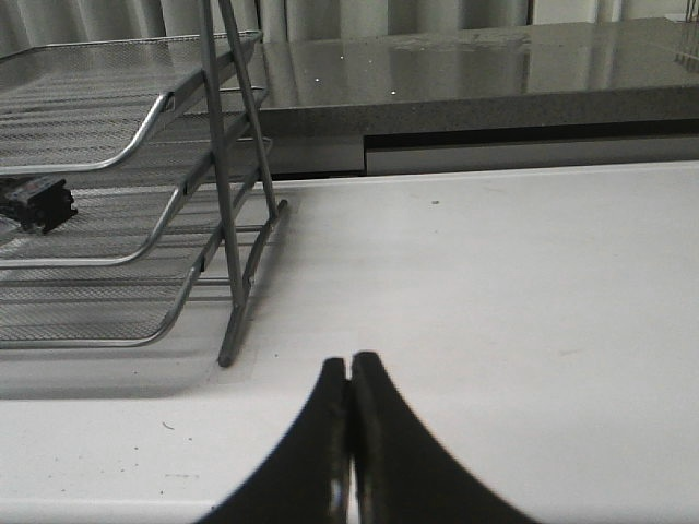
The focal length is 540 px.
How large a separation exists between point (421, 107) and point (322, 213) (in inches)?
6.76

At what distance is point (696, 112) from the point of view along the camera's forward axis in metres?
0.618

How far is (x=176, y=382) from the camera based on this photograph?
1.238 feet

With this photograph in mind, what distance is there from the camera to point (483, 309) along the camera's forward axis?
42.6 centimetres

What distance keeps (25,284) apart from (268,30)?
3.044 ft

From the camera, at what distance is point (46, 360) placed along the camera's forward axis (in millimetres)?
408

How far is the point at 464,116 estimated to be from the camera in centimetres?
63.2

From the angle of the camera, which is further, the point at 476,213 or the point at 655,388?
the point at 476,213

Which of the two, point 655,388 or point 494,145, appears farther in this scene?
point 494,145

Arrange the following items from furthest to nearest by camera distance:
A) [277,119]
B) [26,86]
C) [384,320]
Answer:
1. [277,119]
2. [26,86]
3. [384,320]

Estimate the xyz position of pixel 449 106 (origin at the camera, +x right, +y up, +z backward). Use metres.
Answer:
(0.120, 0.166, -0.627)

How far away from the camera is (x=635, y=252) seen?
19.08 inches

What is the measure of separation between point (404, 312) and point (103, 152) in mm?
245

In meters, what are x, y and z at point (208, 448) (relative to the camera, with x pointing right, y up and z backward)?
(-0.083, -0.120, -0.326)

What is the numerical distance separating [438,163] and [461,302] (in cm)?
28.1

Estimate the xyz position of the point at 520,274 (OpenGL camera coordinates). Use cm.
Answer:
(15.0, -2.2, -46.5)

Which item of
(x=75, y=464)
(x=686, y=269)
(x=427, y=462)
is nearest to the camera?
(x=427, y=462)

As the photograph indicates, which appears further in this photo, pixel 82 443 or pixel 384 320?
pixel 384 320

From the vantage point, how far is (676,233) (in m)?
0.509

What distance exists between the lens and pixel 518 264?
48.0 centimetres

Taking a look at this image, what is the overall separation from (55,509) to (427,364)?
0.239 metres

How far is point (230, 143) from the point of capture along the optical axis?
0.444 m

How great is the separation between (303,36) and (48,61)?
0.759 meters
